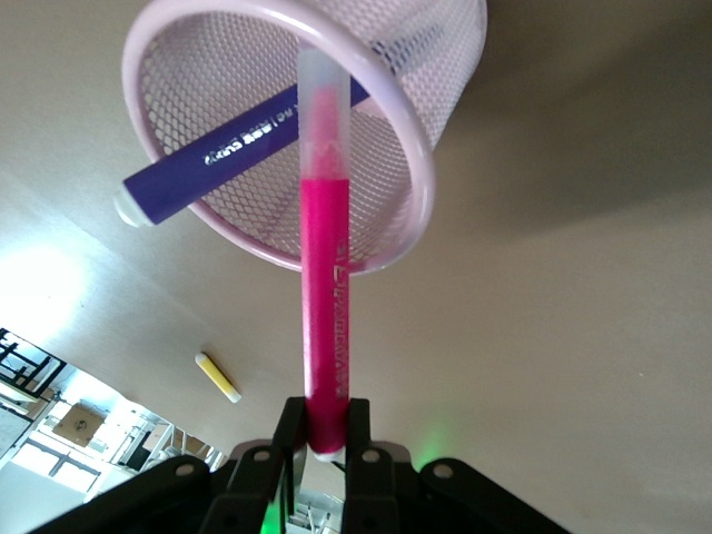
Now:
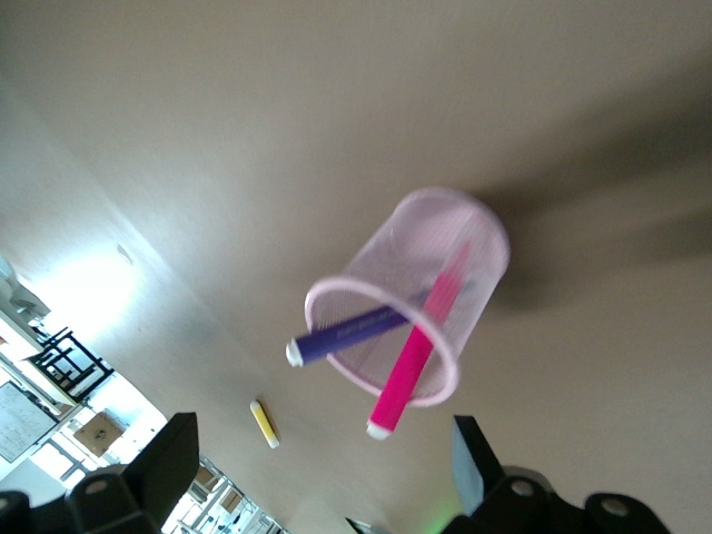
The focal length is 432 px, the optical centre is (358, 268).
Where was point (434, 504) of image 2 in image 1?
[422, 429]
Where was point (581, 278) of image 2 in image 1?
[614, 18]
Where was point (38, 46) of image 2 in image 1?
out of view
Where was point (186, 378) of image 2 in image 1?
[123, 344]
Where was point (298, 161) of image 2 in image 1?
out of view
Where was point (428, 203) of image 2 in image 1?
out of view
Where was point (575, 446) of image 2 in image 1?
[594, 322]
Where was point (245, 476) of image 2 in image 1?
[219, 438]
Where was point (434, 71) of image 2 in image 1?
out of view
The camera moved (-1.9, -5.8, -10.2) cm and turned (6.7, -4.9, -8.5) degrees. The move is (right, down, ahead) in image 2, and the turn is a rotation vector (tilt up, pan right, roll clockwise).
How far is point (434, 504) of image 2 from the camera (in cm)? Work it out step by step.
In image 1: (422, 429)
Lens distortion: small
Corrected for the turn = (422, 429) rotated by (-6.7, 4.9, 8.5) degrees = (434, 503)
Parallax in y = 503 − 504 = -1 px, too small to triangulate
Estimated depth ≈ 57.3 cm
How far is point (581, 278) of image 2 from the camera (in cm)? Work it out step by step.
In image 1: (614, 18)
Lens distortion: small
Corrected for the turn = (614, 18) rotated by (-6.7, 4.9, 8.5) degrees = (682, 111)
Parallax in y = 111 − 278 = -167 px
Pixels from centre = 111 − 268 = -157 px
Depth = (focal length × move down − pixels from centre × move ahead) / parallax = (432 × (-5.8) − (-157) × (-10.2)) / (-167) = (-2505.6 − 1601.4) / (-167) = -4107 / (-167) = 24.6 cm
